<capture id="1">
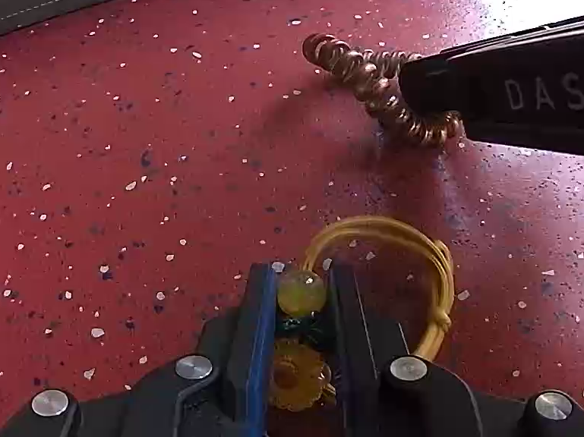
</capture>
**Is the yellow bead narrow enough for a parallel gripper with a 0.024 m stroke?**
yes

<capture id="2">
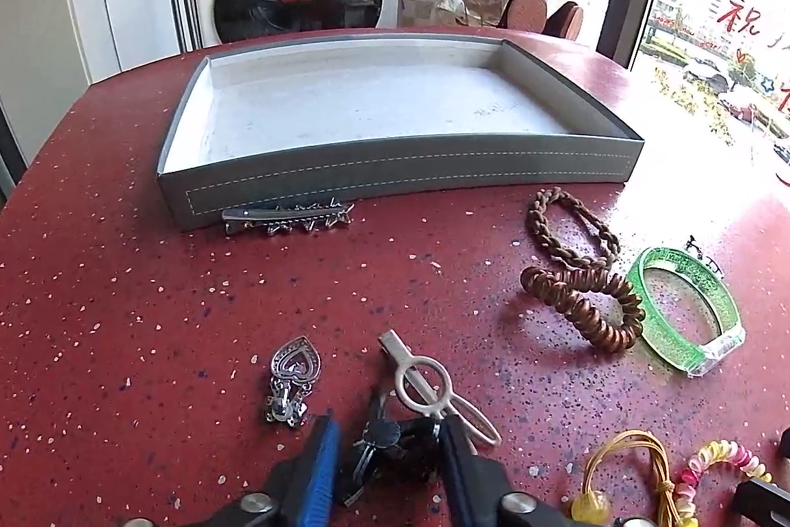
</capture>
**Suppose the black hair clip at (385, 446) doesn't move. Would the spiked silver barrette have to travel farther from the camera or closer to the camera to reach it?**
closer

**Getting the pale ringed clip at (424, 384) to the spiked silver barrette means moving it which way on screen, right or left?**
left

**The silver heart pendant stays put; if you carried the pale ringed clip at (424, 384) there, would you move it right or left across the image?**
left

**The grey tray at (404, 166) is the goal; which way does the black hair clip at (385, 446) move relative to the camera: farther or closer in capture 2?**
farther

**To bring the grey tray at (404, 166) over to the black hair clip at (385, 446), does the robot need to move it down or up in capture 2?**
down

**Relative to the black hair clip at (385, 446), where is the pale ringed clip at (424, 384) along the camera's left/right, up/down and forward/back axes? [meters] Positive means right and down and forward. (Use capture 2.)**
(+0.013, -0.015, +0.024)

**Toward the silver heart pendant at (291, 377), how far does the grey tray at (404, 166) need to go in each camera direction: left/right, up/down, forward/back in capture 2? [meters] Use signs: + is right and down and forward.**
(-0.041, +0.096, -0.054)

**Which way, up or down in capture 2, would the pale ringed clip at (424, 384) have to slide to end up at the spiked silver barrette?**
up

